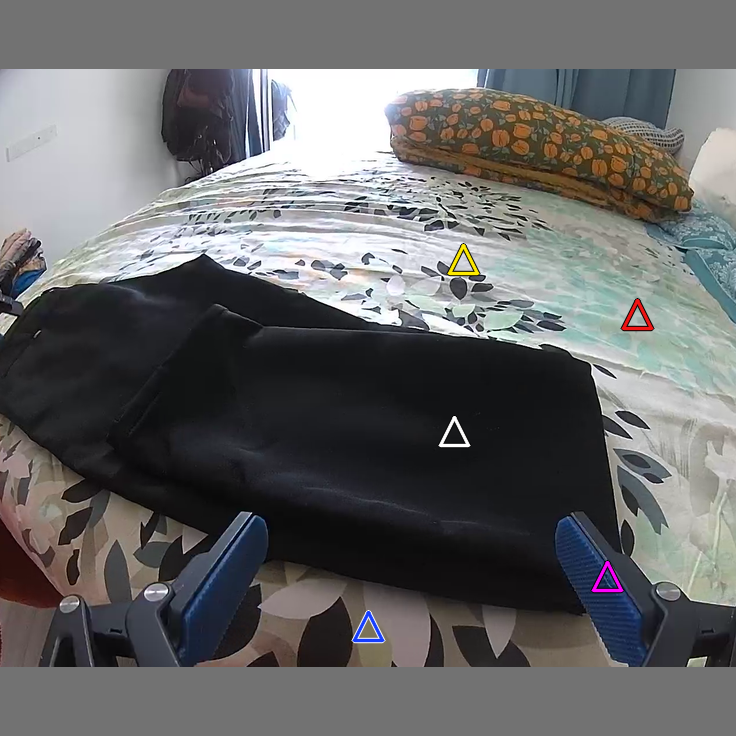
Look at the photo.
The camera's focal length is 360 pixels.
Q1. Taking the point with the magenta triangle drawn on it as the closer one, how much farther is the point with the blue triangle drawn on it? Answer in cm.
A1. 6.0 cm.

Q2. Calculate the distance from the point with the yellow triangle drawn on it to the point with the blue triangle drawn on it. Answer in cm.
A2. 42.2 cm.

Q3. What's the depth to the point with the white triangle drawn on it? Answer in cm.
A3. 19.5 cm.

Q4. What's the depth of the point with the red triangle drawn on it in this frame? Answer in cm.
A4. 36.1 cm.

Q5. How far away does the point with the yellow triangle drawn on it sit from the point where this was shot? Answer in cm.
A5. 43.9 cm.

